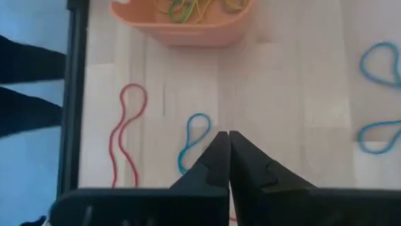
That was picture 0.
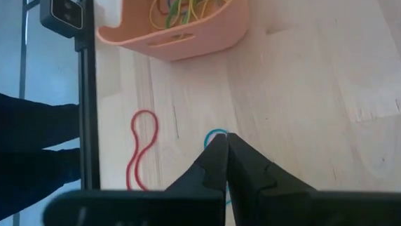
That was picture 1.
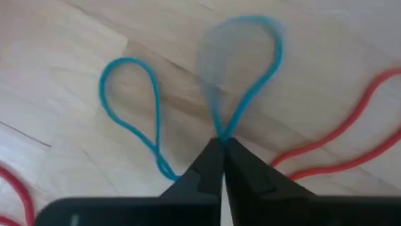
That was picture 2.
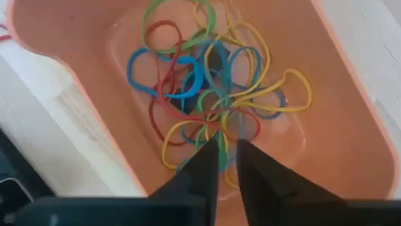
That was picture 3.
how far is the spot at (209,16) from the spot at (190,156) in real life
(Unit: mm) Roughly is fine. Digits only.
116
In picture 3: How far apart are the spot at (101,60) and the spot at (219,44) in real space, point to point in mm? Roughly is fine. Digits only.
94
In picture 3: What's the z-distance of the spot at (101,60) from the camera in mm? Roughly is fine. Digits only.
181
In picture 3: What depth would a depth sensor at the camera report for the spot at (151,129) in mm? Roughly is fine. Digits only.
192
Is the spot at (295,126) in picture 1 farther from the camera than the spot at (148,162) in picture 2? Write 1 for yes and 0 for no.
1
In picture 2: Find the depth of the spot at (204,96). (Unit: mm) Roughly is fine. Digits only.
100
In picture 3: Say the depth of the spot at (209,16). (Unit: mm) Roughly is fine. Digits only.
179
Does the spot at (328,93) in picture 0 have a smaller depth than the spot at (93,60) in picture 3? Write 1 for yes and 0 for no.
0
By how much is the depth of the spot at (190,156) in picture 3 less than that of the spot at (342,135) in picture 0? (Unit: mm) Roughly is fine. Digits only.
43
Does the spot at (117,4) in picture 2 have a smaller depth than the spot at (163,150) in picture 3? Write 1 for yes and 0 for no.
1
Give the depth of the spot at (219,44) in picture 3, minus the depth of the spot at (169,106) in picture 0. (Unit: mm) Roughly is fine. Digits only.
-105
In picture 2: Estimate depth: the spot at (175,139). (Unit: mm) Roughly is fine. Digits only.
106
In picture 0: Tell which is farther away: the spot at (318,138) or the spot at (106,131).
spot at (106,131)
